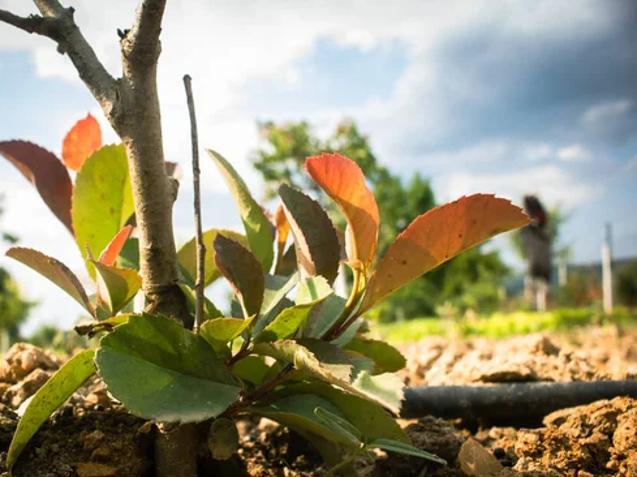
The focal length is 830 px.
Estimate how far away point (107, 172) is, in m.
0.400
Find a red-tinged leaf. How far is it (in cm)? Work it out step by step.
Position in the image: (440, 240)
Edges: (358, 310), (508, 201)
Span in pixels = √((508 − 358)² + (310 − 201)²) = 185 px
Actual span ≈ 8.2 cm
Distance = focal length × actual span / span in pixels = 830 × 8.2 / 185 = 36.8 cm
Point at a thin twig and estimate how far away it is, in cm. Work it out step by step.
Position in the image: (197, 213)
Edges: (186, 74), (199, 327)
Span in pixels = √((199 − 186)² + (327 − 74)²) = 253 px
Actual span ≈ 11.4 cm
Distance = focal length × actual span / span in pixels = 830 × 11.4 / 253 = 37.4 cm
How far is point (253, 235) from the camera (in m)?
0.400
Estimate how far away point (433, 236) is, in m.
0.367
